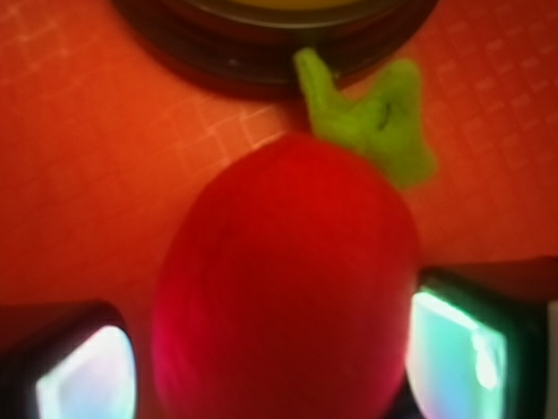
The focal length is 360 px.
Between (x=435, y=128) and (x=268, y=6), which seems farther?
(x=435, y=128)

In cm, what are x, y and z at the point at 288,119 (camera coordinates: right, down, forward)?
(0.2, -2.1, 8.4)

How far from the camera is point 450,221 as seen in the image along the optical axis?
89 mm

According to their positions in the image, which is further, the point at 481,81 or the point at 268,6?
the point at 481,81

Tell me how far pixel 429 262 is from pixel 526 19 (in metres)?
0.073

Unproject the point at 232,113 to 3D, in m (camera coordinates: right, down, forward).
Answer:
(-0.011, -0.023, 0.083)

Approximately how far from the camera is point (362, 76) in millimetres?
85

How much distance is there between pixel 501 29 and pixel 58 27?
0.114 meters

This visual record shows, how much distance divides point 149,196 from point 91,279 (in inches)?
0.93

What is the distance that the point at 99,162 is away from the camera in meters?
0.080

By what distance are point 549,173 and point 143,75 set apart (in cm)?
10.8

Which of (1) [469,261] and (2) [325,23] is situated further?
(1) [469,261]

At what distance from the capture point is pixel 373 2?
0.063 m

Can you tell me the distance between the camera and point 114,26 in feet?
0.263

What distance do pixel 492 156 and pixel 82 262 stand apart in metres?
0.105

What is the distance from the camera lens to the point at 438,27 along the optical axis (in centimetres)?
8.8

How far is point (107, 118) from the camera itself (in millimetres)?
80

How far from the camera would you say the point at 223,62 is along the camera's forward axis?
71 millimetres

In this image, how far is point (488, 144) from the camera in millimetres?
90

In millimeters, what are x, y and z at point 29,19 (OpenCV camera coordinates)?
(-61, -46, 78)

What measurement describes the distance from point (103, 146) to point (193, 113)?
2.2 centimetres
